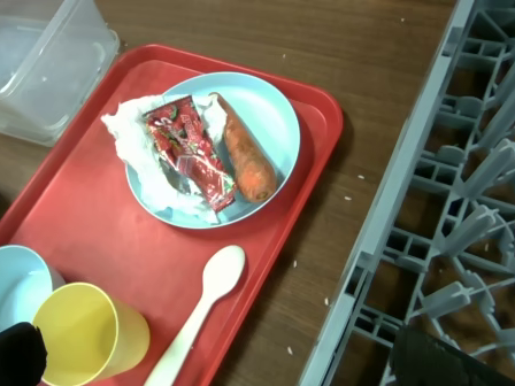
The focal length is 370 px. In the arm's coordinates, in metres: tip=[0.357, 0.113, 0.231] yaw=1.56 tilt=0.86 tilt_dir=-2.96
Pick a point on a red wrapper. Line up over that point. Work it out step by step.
Red wrapper: at (191, 149)
Where the gripper would land: (280, 359)
Gap right in the image ≈ -0.075 m
Gap up in the image ≈ 0.194 m
Image right, in the arm's axes = (cos(yaw), sin(yaw)) = (cos(1.56), sin(1.56)) = (0.011, 1.000)
Image up, in the arm's axes = (-sin(yaw), cos(yaw)) = (-1.000, 0.011)
Move = gap right * image right + gap up * image up = -0.075 * (0.011, 1.000) + 0.194 * (-1.000, 0.011) = (-0.195, -0.073) m
Goal = tip + move = (0.357, 0.113) + (-0.195, -0.073) = (0.162, 0.040) m
Length of the move = sqrt((-0.195)^2 + (-0.073)^2) = 0.208 m
Already lined up (within 0.02 m)? 0.208 >= 0.02, so no
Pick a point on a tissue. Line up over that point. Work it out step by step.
Tissue: at (125, 124)
Where the gripper would land: (280, 359)
Gap right in the image ≈ -0.141 m
Gap up in the image ≈ 0.222 m
Image right, in the arm's axes = (cos(yaw), sin(yaw)) = (cos(1.56), sin(1.56)) = (0.011, 1.000)
Image up, in the arm's axes = (-sin(yaw), cos(yaw)) = (-1.000, 0.011)
Move = gap right * image right + gap up * image up = -0.141 * (0.011, 1.000) + 0.222 * (-1.000, 0.011) = (-0.224, -0.139) m
Goal = tip + move = (0.357, 0.113) + (-0.224, -0.139) = (0.133, -0.026) m
Length of the move = sqrt((-0.224)^2 + (-0.139)^2) = 0.264 m
Already lined up (within 0.02 m)? 0.264 >= 0.02, so no
